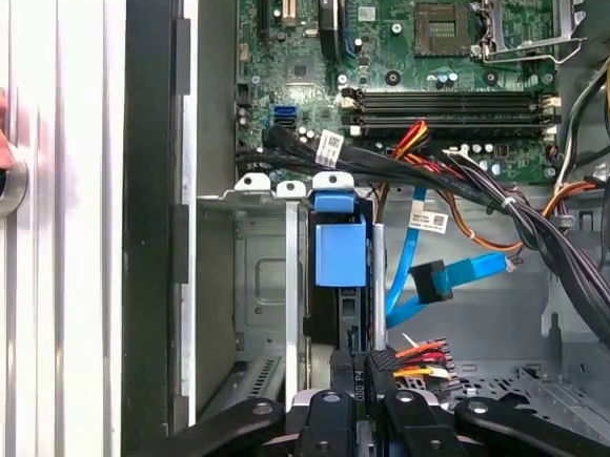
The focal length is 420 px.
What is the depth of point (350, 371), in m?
0.141
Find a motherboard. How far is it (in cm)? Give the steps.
Location: (359, 42)
Edges: (238, 67), (554, 67)
Apparent size = 554 - 238 = 316 px
Actual size ≈ 24.2 cm
Depth = focal length · actual size / apparent size = 420 · 24.2 / 316 = 32.2 cm
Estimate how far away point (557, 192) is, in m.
0.292
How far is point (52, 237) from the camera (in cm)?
33.9
